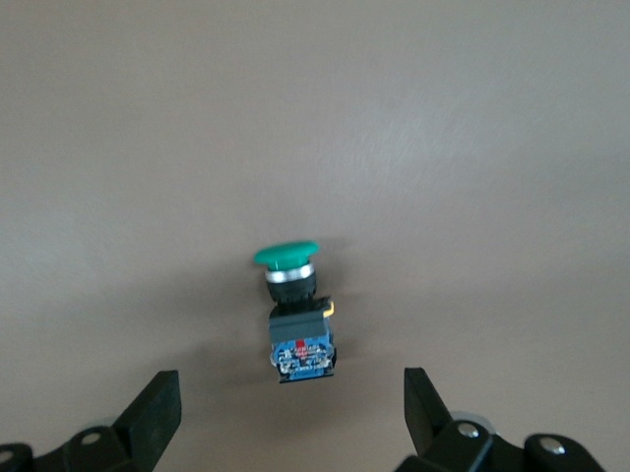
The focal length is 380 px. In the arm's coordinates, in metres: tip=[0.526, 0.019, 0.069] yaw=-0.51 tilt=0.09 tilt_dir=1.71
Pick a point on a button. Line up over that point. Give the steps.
Button: at (296, 311)
Where the gripper would land: (302, 338)
Error right in the picture ≈ -0.002 m
Error up in the picture ≈ 0.015 m
Picture right, in the arm's axes = (cos(yaw), sin(yaw)) = (cos(-0.51), sin(-0.51)) = (0.873, -0.488)
Picture up, in the arm's axes = (-sin(yaw), cos(yaw)) = (0.488, 0.873)
Move = error right × picture right + error up × picture up = -0.002 × (0.873, -0.488) + 0.015 × (0.488, 0.873) = (0.006, 0.014) m
Target = tip + move = (0.526, 0.019) + (0.006, 0.014) = (0.532, 0.033) m
Length of the move = √(0.006² + 0.014²) = 0.015 m
Lined up before the move (within 0.02 m)? 0.015 < 0.02, so yes
